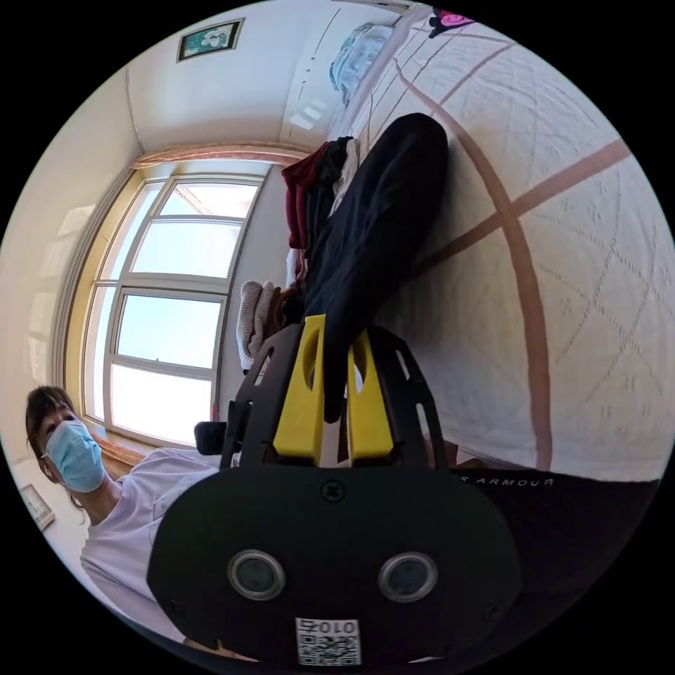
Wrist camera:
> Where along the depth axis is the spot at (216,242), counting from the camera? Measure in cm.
130.2cm
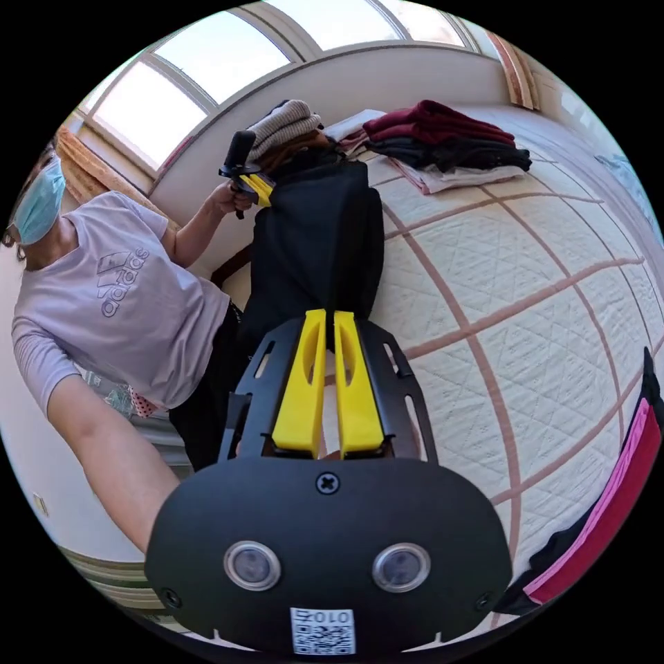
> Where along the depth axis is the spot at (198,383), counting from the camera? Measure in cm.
38.7cm
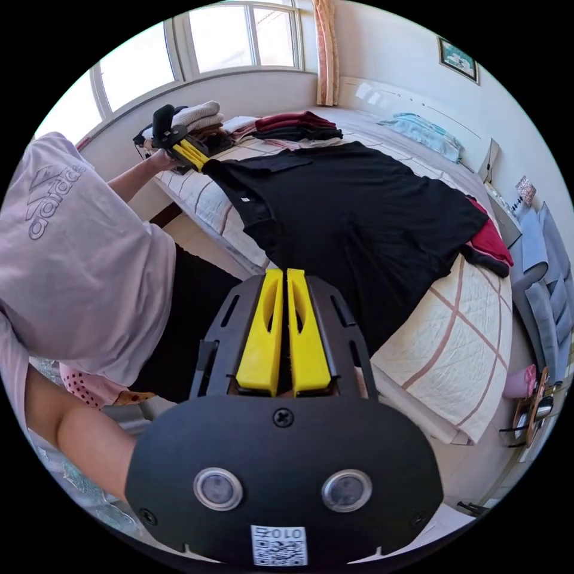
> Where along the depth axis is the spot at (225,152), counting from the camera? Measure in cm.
50.9cm
